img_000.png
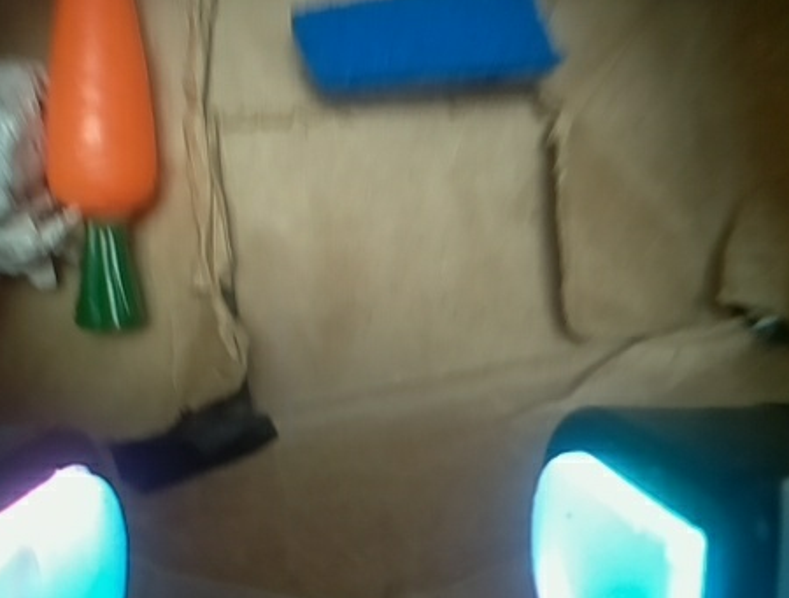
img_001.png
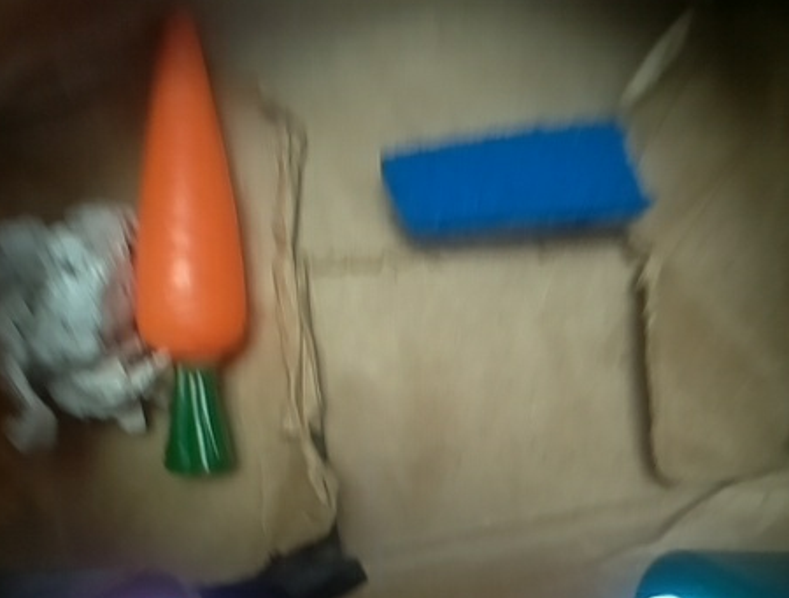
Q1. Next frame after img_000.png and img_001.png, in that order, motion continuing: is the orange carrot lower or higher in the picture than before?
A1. Lower.

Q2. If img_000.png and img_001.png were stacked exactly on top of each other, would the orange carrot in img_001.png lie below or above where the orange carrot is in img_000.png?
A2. Below.

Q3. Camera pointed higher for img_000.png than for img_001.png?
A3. No.

